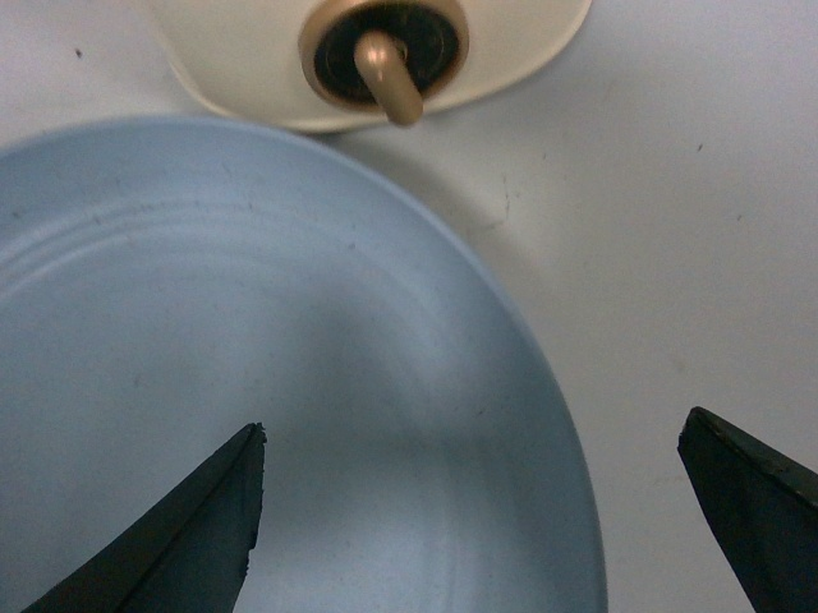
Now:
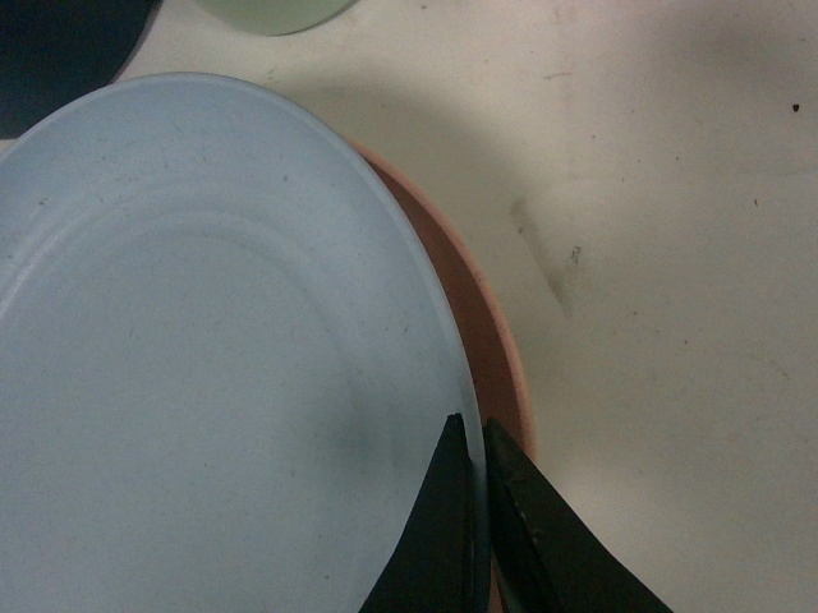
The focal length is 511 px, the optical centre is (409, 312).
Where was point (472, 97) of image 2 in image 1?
out of view
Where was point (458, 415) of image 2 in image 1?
on the gripper
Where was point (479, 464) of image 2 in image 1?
on the gripper
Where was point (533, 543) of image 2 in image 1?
on the gripper
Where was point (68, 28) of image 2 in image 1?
out of view
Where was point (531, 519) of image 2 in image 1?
on the gripper
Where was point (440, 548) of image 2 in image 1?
on the gripper
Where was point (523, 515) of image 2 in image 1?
on the gripper
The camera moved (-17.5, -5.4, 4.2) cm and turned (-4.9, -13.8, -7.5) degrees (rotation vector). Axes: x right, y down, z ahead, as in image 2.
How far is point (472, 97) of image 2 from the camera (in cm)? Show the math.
Same point in image 1: out of view, so can't triangulate
Depth: about 18.4 cm
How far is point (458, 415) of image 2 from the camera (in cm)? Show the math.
Same point in image 1: it moves with the camera, so can't triangulate
Depth: about 9.4 cm
